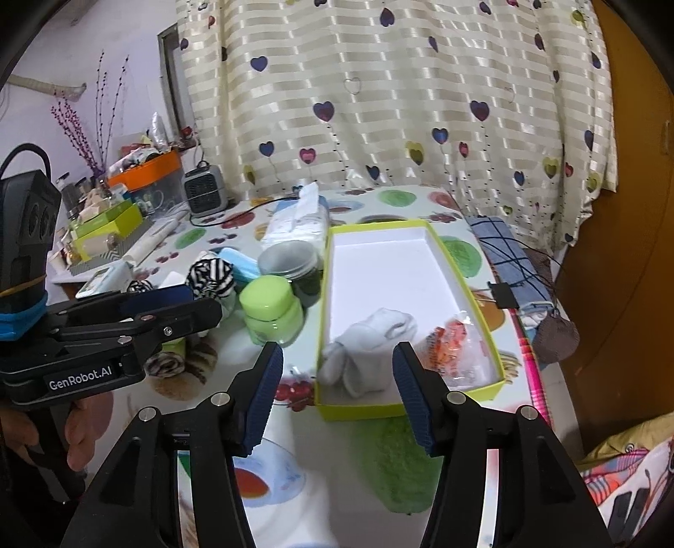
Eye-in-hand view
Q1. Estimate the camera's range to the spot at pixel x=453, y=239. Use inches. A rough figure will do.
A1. roughly 15 inches

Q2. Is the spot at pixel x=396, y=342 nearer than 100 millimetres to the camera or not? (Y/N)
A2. N

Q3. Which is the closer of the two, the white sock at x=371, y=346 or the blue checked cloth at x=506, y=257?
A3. the white sock

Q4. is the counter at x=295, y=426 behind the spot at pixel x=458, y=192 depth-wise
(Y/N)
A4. N

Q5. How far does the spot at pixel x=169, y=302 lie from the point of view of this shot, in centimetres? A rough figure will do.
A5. roughly 17 centimetres

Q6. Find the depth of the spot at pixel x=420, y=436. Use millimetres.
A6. roughly 71 millimetres

